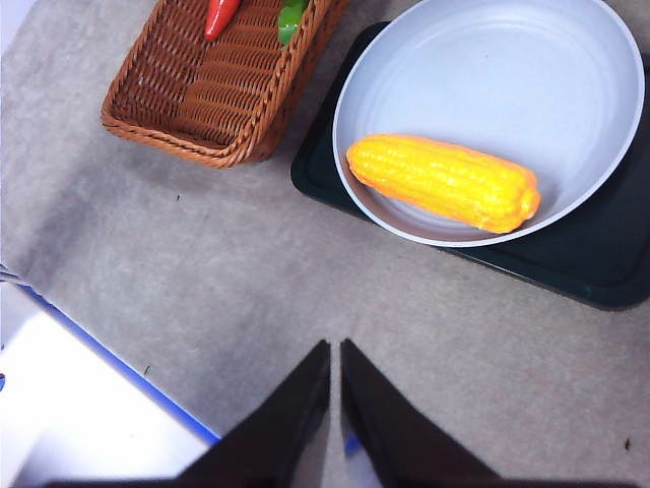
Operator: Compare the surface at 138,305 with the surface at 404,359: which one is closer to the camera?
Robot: the surface at 404,359
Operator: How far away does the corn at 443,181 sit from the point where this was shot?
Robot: 28.0 cm
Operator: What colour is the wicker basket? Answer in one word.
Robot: Brown
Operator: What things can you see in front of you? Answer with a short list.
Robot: Basket, peppers, corn, round pan, dark tray
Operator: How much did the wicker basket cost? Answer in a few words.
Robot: Can't tell from the photo.
